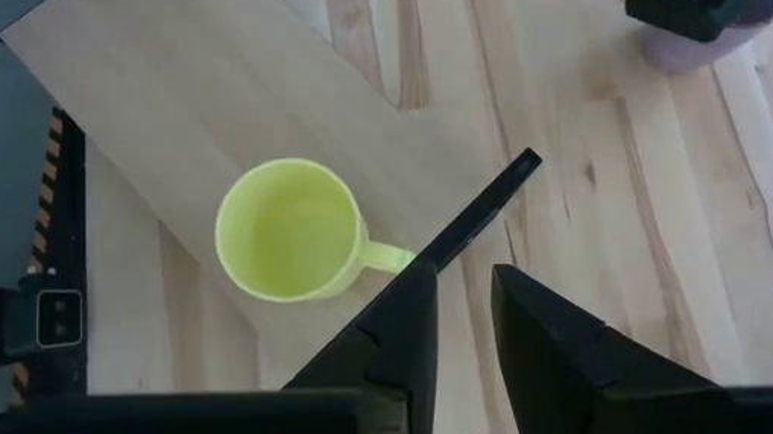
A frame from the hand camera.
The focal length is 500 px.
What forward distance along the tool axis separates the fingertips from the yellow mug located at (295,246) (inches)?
9.4 in
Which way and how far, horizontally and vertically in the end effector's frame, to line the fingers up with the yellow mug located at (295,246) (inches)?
4.4 in left; 4.2 in down
